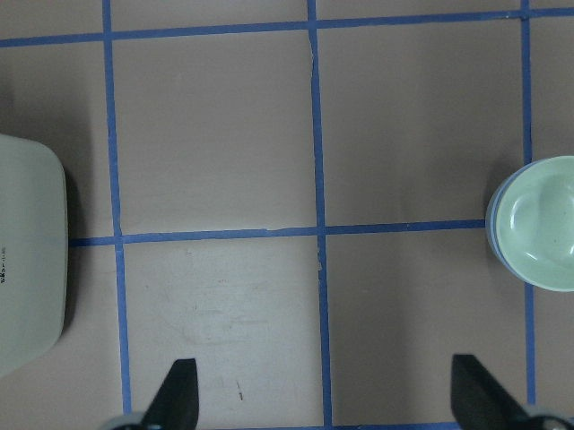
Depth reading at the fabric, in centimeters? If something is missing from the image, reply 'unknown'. unknown
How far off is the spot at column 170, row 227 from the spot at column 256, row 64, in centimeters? 21.5
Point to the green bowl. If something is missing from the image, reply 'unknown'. column 539, row 225
